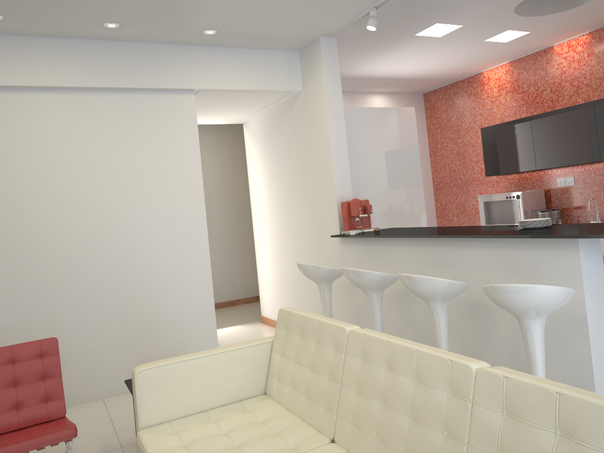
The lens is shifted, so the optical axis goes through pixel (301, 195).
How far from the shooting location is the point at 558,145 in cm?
602

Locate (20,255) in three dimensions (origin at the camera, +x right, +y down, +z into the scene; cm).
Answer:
(-236, 50, 439)

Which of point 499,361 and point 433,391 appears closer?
point 433,391

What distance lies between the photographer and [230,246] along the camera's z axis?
881 centimetres

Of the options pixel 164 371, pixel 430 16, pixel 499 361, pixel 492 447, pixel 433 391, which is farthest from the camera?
pixel 430 16

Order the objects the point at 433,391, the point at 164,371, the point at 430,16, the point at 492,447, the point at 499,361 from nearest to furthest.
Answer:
the point at 492,447 < the point at 433,391 < the point at 164,371 < the point at 499,361 < the point at 430,16

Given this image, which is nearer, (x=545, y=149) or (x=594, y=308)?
(x=594, y=308)

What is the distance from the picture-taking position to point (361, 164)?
18.1 feet

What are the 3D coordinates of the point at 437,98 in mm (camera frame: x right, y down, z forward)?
(2145, -1528, 8237)

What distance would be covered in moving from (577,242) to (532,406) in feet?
5.51

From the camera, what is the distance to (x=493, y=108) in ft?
23.8

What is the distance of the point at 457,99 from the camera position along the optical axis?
310 inches

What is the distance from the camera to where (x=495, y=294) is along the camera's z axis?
8.84ft

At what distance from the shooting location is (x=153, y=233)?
4892 millimetres

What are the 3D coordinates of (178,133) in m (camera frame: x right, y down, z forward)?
(-1.20, -0.61, 5.06)

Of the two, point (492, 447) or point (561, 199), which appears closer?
point (492, 447)

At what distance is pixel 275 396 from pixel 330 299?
1.91 meters

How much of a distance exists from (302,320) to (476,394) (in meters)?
1.26

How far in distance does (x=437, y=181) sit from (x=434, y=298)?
5331 millimetres

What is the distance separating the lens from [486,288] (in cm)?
275

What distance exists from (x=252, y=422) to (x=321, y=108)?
3.35 metres

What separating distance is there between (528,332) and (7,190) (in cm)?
409

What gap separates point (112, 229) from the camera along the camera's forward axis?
473cm
